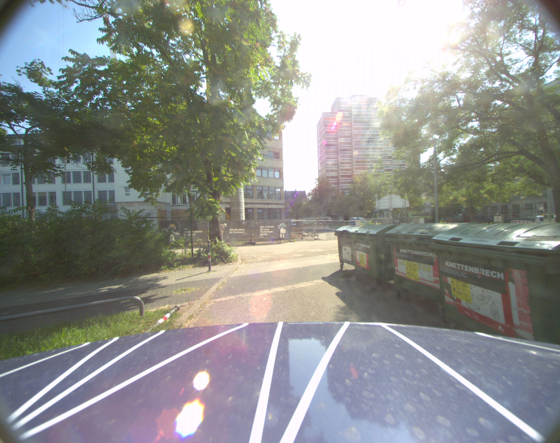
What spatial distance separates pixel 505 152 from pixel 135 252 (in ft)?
59.3

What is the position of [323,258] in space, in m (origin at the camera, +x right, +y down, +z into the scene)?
(2.03, 1.66, 9.39)

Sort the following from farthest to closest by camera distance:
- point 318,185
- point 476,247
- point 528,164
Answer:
1. point 318,185
2. point 528,164
3. point 476,247

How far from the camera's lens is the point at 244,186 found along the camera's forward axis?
21.0 feet

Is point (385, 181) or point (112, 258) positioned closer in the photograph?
point (112, 258)

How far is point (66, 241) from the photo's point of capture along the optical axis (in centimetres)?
578

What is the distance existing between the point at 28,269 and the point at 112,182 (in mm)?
42478

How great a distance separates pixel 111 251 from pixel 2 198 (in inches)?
2274

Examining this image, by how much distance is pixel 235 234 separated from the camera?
628 inches

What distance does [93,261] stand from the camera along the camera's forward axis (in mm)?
5838

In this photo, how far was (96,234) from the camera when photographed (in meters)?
6.44

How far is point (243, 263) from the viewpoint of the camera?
8.47 metres

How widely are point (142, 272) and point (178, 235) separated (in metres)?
9.10

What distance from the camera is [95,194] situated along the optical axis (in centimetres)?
3801

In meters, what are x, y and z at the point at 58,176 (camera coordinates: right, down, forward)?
(-7.83, -1.66, 6.93)

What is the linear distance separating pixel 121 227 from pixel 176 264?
223 centimetres

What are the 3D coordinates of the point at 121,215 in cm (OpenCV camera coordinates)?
(-582, -28, 715)

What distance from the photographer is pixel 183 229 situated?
48.9 ft

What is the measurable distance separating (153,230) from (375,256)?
7676mm

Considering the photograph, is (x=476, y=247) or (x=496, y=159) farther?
(x=496, y=159)

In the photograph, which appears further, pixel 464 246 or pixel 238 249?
pixel 238 249

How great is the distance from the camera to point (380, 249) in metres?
4.11

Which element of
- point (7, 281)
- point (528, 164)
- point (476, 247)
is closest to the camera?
point (476, 247)
